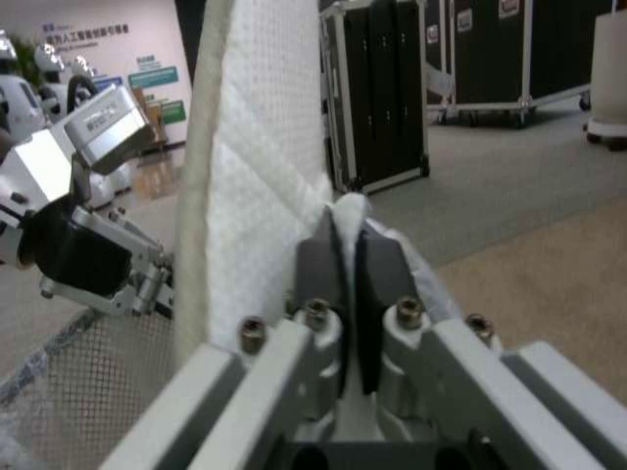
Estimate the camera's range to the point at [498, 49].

2.278 m

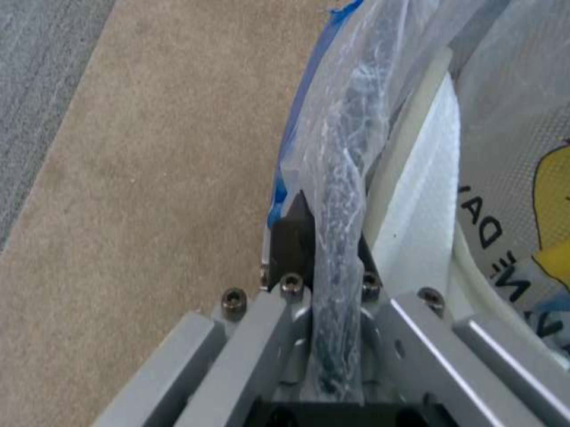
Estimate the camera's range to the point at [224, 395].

0.061 m

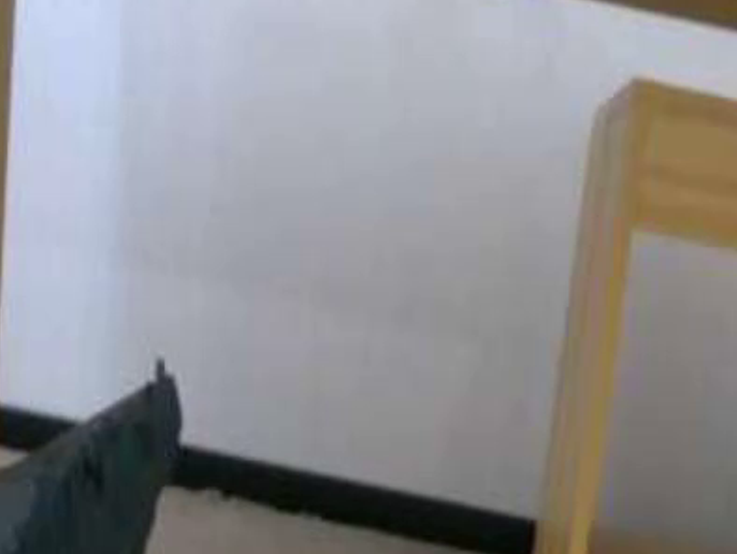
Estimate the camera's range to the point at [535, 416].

1.278 m

